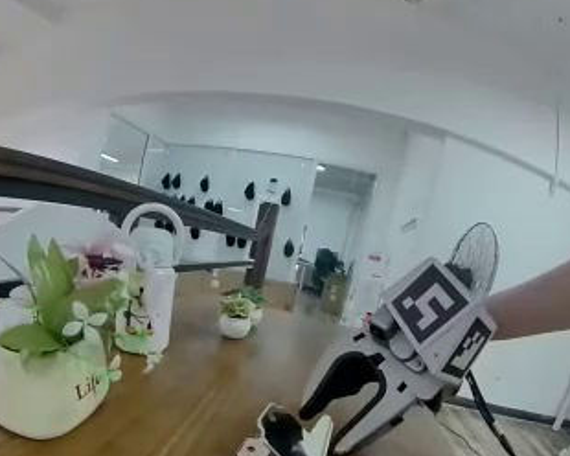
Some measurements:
Depth check: which is nearer the camera, the point at (420, 79) or the point at (319, 135)?
The point at (420, 79).

i need the depth for the point at (357, 92)
(in centimeters)
224cm.

So how far away from us is the point at (236, 208) in this picture? (in centimeters)
434cm.

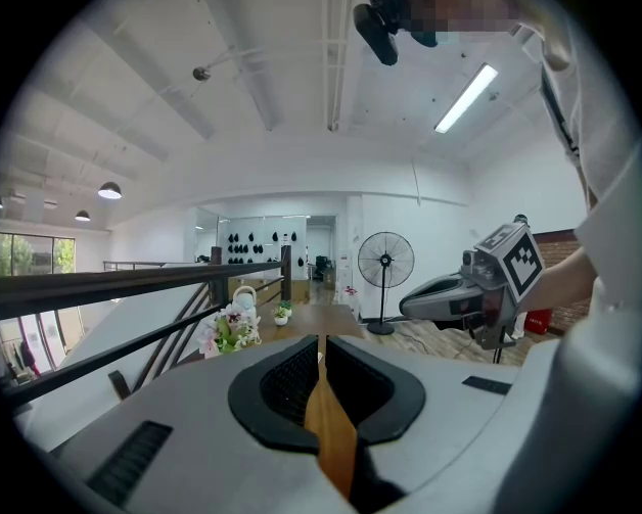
Depth check: which is nearer the camera, the point at (220, 213) or the point at (297, 142)?
The point at (297, 142).

i need the depth for the point at (327, 271)
(in centimeters)
480cm.

So how far away from us is the point at (373, 220) in this picture? (in centimeters)
240cm.

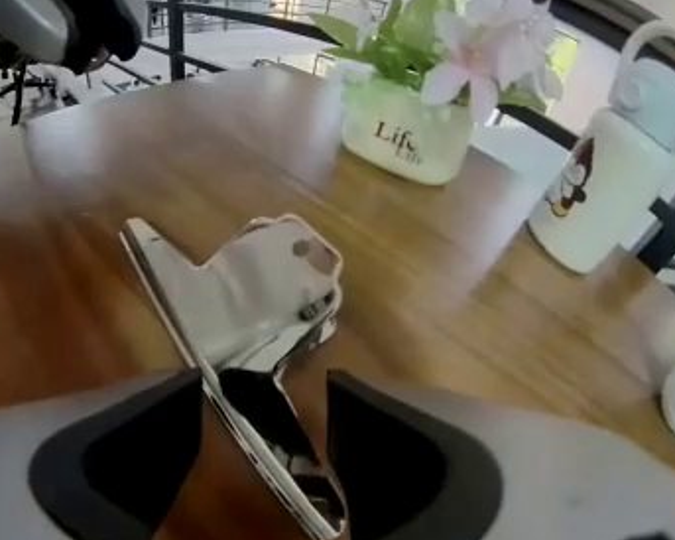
Depth check: which is nearer the camera, the clip at (239, 320) or the point at (528, 221)?
The clip at (239, 320).

i need the depth for the point at (422, 48)
(in centimeters)
20cm.

So how far away from us is the point at (406, 416) in this picture? (in centimeters)
7cm.

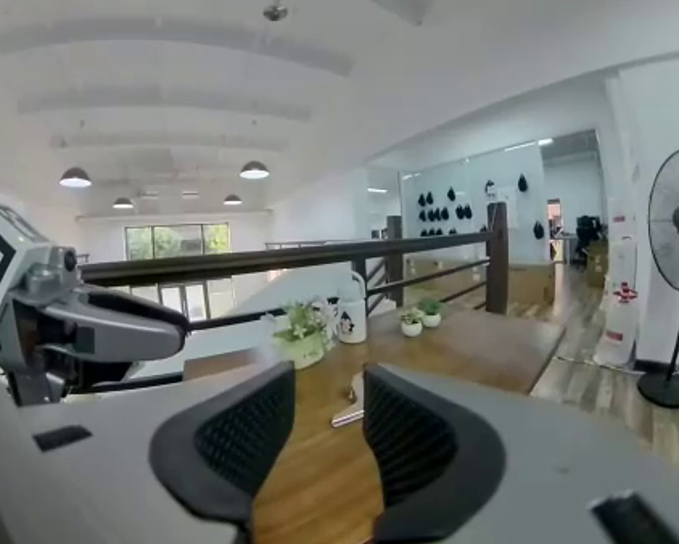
Depth check: which is nearer the camera, the clip at (348, 419) or the point at (158, 57)?
The clip at (348, 419).

i need the depth for the point at (242, 102)
(in centimeters)
336cm.

So how far away from us is the point at (134, 144) in this picture? (in centimeters)
345cm.

